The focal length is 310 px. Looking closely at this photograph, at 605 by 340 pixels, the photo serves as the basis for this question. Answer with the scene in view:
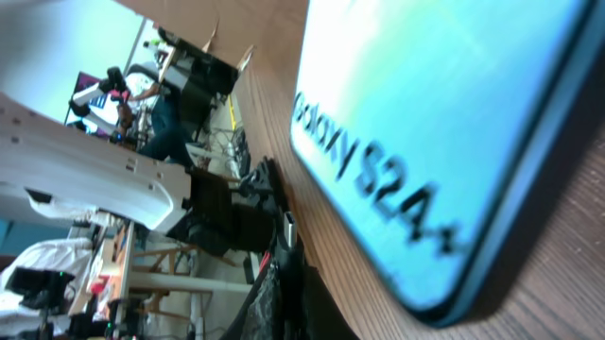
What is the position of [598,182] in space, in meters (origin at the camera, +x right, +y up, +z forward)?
(0.195, -0.009, 0.198)

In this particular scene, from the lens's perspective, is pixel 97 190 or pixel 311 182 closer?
pixel 97 190

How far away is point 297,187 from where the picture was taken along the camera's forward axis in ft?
1.504

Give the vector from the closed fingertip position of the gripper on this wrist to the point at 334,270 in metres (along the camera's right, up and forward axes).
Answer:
(0.040, -0.083, 0.258)

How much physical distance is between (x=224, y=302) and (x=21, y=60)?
119.96 inches

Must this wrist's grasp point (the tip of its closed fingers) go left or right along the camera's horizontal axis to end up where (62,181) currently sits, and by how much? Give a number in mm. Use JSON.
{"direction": "left", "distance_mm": 209}

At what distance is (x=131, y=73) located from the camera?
10.960ft

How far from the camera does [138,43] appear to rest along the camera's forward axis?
3280 mm

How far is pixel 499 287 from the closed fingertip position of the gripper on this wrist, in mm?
202

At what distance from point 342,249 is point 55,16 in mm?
3825

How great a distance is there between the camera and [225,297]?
2.179 m

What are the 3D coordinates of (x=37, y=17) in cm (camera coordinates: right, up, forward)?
(-247.6, 142.8, 287.1)

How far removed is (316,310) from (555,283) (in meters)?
0.218

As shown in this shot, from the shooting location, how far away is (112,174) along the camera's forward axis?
0.287m

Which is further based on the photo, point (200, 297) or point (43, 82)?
point (43, 82)

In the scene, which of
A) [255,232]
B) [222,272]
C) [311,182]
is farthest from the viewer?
[222,272]

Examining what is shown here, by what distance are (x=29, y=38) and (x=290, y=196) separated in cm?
378.0

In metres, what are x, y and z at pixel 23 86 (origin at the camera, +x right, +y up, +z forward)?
(-2.733, 0.813, 3.003)

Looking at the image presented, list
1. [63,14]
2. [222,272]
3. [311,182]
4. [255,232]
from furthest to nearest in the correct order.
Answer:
[63,14] → [222,272] → [311,182] → [255,232]

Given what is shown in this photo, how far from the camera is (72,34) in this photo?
3.003 metres

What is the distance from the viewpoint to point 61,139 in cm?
26.8

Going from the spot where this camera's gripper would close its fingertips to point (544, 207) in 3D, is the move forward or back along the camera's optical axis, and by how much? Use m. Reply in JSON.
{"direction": "forward", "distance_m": 0.121}

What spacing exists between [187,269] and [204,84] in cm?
204.4

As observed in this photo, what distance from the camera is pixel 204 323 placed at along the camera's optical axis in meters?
2.309

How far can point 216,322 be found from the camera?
2179 mm

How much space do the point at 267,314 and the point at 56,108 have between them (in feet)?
13.164

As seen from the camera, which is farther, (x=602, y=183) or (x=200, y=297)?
(x=200, y=297)
